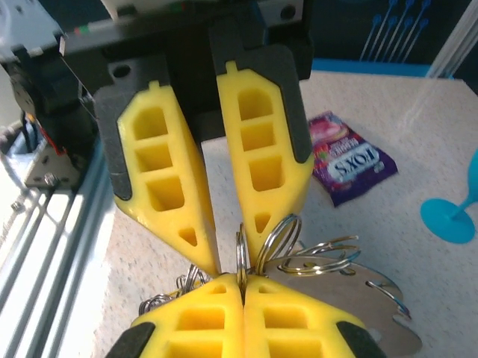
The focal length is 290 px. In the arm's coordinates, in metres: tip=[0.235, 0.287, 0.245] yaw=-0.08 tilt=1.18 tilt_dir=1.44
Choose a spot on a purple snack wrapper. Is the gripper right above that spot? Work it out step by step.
Purple snack wrapper: at (351, 165)
Where the gripper would land: below the picture
Error right in the picture ≈ 0.180 m
Error up in the picture ≈ 0.260 m
Picture right, in the arm's axes = (cos(yaw), sin(yaw)) = (cos(-0.08), sin(-0.08)) = (0.997, -0.080)
Picture up, in the arm's axes = (-sin(yaw), cos(yaw)) = (0.080, 0.997)
Move = error right * picture right + error up * picture up = 0.180 * (0.997, -0.080) + 0.260 * (0.080, 0.997) = (0.200, 0.245) m
Target = tip + move = (0.235, 0.287) + (0.200, 0.245) = (0.435, 0.532) m
Distance to move = sqrt(0.200^2 + 0.245^2) = 0.316 m
Lined up (within 0.02 m)? 0.316 >= 0.02, so no
